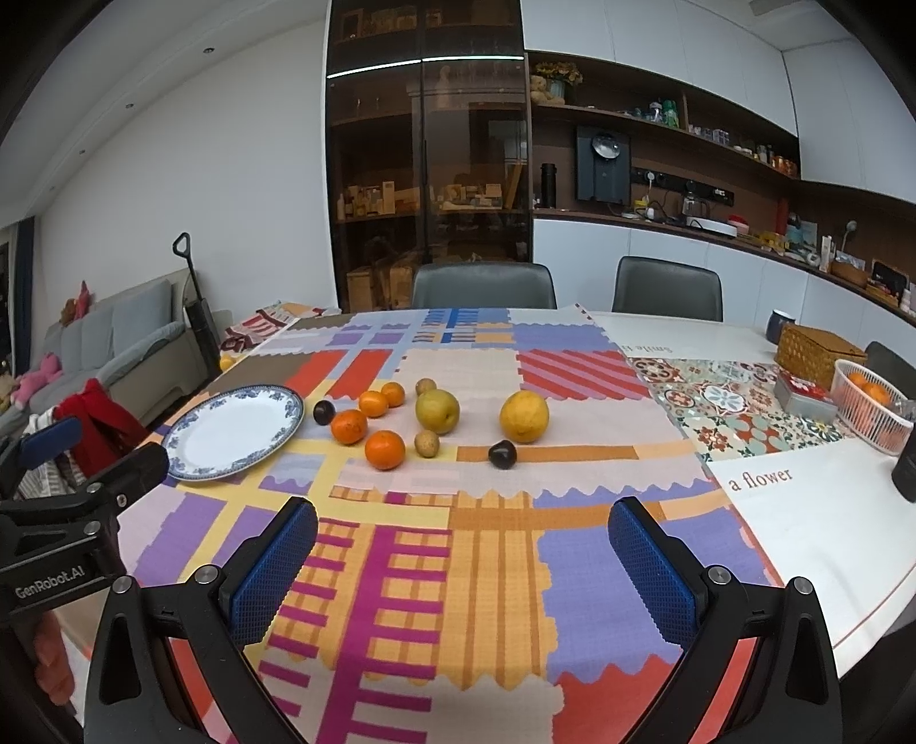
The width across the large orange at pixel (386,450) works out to 4.1 centimetres.
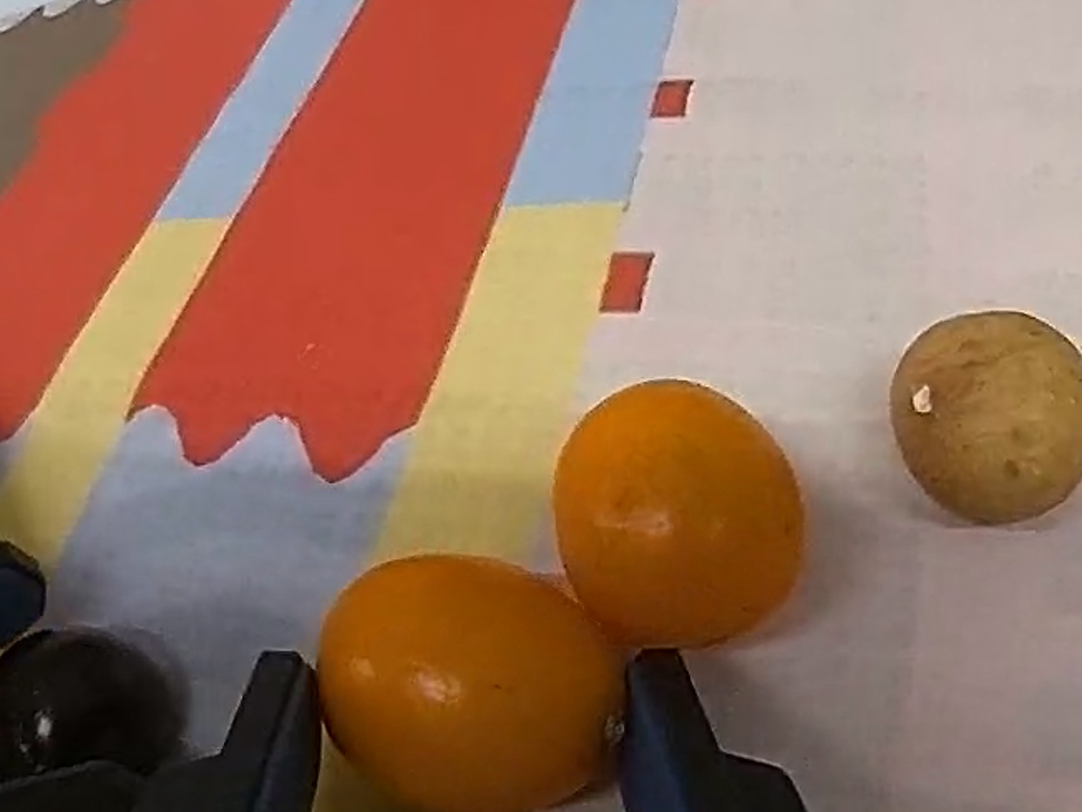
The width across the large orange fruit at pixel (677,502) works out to 3.0 centimetres.
